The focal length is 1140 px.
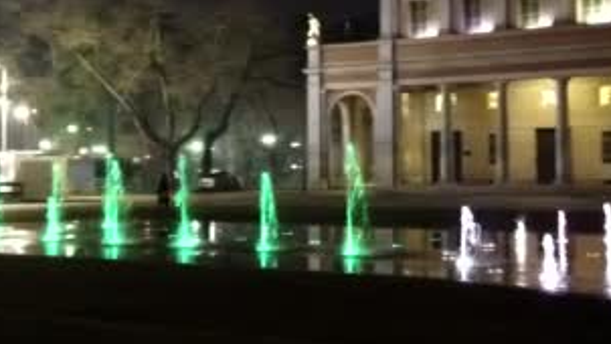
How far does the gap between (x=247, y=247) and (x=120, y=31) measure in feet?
121

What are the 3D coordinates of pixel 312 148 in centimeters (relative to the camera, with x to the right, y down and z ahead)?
(38, -126, 6141)

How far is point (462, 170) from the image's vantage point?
59368 mm

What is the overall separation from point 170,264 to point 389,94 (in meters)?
40.5

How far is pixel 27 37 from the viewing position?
6082 centimetres

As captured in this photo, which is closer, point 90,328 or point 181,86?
point 90,328

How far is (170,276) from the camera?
59.0ft

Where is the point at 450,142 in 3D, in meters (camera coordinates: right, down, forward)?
(7.22, -1.47, 57.12)

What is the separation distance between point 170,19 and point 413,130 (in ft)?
46.8

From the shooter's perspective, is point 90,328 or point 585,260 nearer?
point 90,328

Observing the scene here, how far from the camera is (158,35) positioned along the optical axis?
196ft

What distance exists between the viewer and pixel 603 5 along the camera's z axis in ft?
174

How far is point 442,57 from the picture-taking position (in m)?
57.2

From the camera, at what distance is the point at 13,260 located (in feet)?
67.8

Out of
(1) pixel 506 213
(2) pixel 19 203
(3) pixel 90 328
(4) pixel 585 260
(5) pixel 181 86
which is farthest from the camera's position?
(5) pixel 181 86

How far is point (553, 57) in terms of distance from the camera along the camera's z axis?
53520 millimetres

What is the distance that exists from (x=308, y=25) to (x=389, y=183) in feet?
44.8

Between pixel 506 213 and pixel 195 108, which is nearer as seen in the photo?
pixel 506 213

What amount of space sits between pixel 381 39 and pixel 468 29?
15.6ft

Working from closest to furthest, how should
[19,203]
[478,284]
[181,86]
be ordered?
[478,284]
[19,203]
[181,86]

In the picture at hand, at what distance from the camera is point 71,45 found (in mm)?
57802

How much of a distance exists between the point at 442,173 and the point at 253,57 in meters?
13.3

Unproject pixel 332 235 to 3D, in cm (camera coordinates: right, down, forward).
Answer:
(65, 153, 2751)
